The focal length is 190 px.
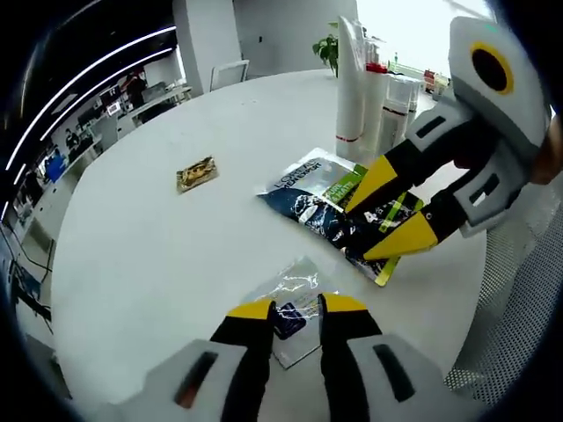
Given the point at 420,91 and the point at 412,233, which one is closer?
the point at 412,233

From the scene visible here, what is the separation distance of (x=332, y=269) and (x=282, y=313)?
0.170ft

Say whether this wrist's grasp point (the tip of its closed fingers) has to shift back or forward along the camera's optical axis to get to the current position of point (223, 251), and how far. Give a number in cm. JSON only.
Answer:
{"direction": "forward", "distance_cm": 3.5}

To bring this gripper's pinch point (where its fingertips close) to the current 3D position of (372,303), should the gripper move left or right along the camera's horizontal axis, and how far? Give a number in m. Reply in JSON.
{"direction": "right", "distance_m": 0.068}

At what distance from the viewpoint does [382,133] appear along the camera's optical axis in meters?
0.18

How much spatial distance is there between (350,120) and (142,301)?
29.3 cm

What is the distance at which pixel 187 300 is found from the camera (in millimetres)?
127

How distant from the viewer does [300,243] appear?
0.517 ft

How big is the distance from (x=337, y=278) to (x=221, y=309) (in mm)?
93

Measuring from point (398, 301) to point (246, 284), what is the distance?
0.12 meters

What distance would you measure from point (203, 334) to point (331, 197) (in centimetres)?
17.0

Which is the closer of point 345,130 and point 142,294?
point 142,294

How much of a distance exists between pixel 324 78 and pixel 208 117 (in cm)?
66.5

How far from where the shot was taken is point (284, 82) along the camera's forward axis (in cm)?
71.5

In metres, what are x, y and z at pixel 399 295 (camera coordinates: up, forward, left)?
(-0.067, 0.114, -0.090)

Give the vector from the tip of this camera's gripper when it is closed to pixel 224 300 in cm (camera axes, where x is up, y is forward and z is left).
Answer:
(-2.0, 0.4, 4.5)

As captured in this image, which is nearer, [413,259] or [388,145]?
[413,259]

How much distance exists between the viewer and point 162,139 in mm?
393

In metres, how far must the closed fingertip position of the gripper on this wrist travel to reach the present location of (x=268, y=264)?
0.03

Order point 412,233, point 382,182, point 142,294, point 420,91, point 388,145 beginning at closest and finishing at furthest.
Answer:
point 412,233
point 382,182
point 142,294
point 388,145
point 420,91

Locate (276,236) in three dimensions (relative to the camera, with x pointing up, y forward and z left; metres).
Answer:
(-0.023, 0.165, 0.008)

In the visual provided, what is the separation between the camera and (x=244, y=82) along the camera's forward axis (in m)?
0.87

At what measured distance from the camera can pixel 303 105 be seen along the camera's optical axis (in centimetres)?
41.5

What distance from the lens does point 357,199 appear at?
11.9 cm

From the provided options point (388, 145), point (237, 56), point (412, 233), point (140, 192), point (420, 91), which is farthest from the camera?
point (237, 56)

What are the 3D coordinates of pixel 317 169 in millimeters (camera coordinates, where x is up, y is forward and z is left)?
(50, 217, -38)

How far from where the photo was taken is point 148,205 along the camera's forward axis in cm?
21.4
